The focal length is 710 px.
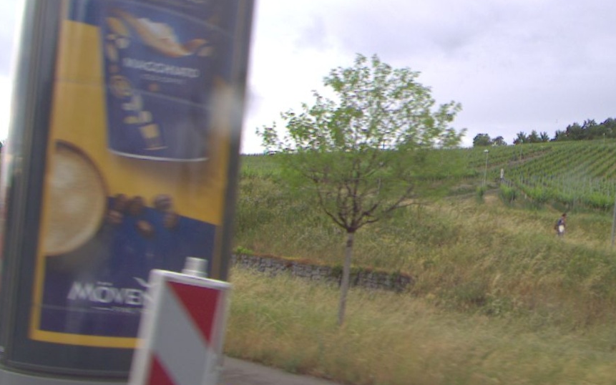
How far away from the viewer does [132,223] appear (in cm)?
448

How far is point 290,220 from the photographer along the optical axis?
109ft

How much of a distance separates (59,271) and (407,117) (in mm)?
10768

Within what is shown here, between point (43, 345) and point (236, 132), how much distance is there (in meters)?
1.74

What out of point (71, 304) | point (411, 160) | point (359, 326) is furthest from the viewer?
point (359, 326)

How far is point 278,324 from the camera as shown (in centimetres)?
1238

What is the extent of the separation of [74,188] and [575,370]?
8.16 m

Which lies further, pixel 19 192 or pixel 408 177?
pixel 408 177

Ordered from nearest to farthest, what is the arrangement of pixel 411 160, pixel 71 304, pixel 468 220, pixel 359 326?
1. pixel 71 304
2. pixel 411 160
3. pixel 359 326
4. pixel 468 220

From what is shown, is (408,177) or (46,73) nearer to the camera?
(46,73)

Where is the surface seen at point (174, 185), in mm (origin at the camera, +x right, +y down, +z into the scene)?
(-780, -25, 4550)

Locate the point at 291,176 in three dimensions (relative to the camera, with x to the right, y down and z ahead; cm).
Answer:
(-23, -24, 1200)

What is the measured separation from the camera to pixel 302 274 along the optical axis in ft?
86.8

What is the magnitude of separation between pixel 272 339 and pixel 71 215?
25.9ft

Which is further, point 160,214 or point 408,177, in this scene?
point 408,177

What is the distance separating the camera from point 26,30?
4748 millimetres

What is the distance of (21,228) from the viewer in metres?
4.47

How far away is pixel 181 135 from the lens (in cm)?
458

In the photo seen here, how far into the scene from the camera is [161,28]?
459cm

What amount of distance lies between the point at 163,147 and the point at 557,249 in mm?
22571

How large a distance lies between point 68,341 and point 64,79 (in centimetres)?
146

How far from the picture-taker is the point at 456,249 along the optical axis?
2543 centimetres

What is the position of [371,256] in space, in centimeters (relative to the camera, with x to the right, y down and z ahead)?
(241, 230, 2666)
